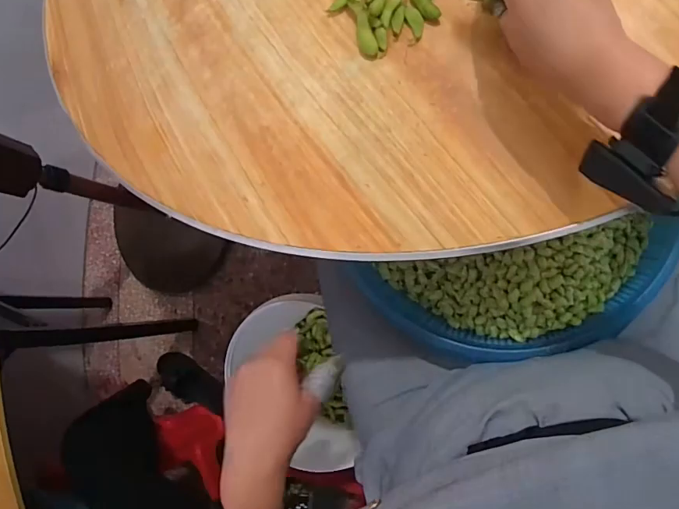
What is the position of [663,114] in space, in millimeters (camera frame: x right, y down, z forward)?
(181, -77, 216)

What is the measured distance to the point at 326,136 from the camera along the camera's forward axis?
0.38 m

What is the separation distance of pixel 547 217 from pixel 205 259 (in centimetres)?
110.0

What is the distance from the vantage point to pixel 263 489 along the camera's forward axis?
33.6 cm

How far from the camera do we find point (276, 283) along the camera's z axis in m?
1.20

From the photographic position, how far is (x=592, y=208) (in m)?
0.31

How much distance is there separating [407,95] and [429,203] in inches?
3.45

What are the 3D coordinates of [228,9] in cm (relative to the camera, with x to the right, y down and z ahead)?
(-12.1, -22.6, 41.4)

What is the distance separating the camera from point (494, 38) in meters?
0.34

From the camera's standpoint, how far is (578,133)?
12.41 inches

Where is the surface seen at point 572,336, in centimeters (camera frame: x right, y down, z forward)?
(24.0, 9.4, 46.1)

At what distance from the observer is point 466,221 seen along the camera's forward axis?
1.113ft

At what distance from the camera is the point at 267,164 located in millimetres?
387

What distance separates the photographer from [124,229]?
4.522ft
